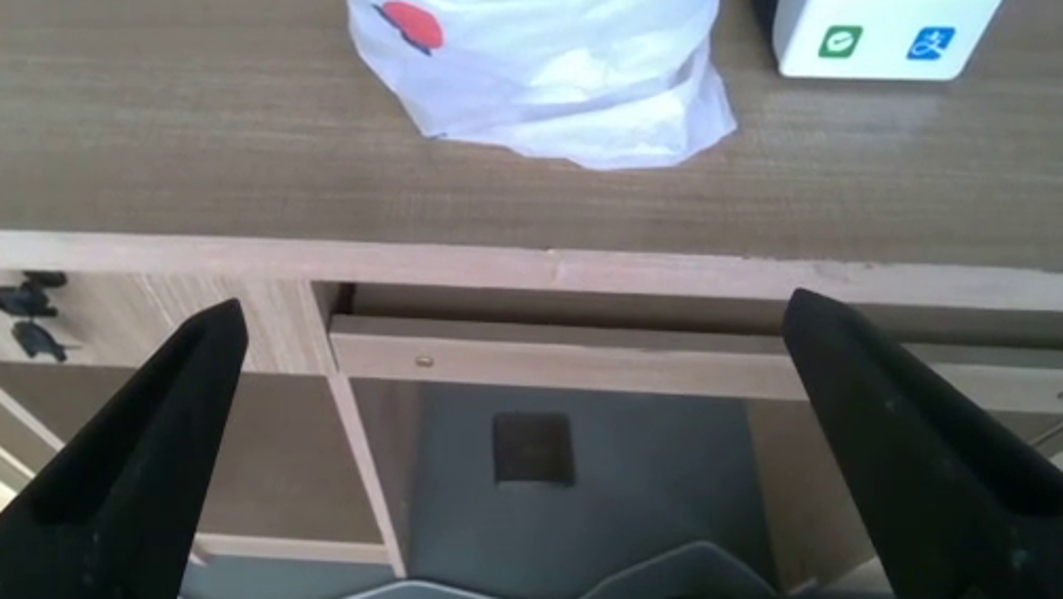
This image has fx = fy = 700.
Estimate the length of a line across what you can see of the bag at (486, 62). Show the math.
Actual span ≈ 14.1 cm
Edges: (365, 62), (709, 62)
Apparent span = 709 - 365 = 344 px
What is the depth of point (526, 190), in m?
0.303
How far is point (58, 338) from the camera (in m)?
0.387
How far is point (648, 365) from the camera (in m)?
0.374
